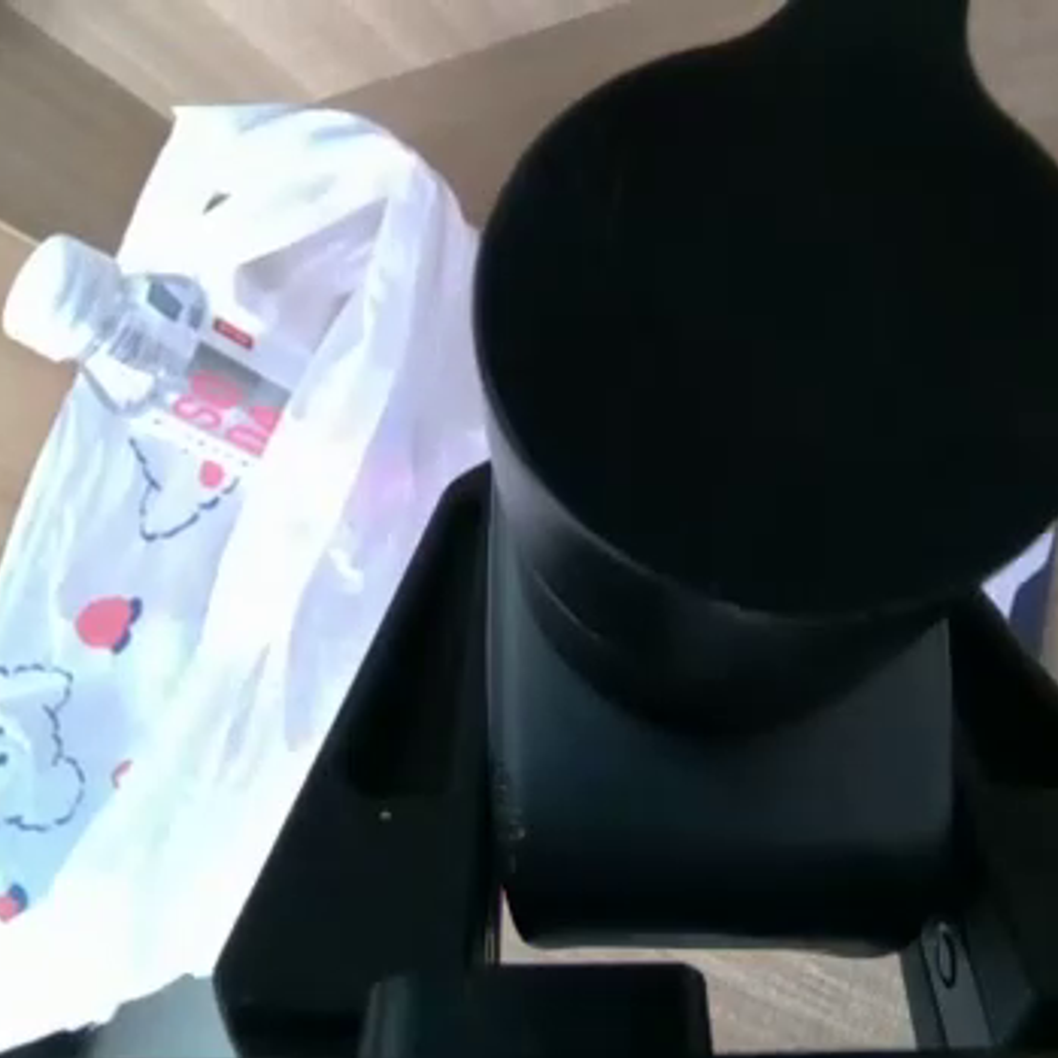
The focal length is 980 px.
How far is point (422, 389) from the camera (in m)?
0.36
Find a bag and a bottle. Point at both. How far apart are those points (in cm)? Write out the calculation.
Bag: at (101, 744), depth ≈ 42.4 cm
Bottle: at (168, 359), depth ≈ 33.8 cm
Difference in the image plane ≈ 16.5 cm
Depth difference = 42.4 − 33.8 = 8.6 cm
Distance = √(difference in the image plane² + depth difference²) = √(16.5² + 8.6²) = 18.6 cm
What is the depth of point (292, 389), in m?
0.37
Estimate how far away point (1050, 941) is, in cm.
7.1
